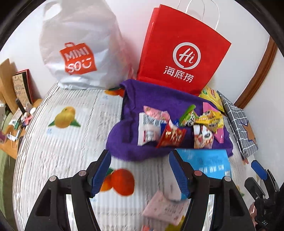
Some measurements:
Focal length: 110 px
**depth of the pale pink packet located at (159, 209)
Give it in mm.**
142 mm

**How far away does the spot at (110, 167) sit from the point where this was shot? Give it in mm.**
183 mm

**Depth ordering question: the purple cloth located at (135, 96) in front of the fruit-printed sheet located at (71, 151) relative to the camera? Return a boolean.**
false

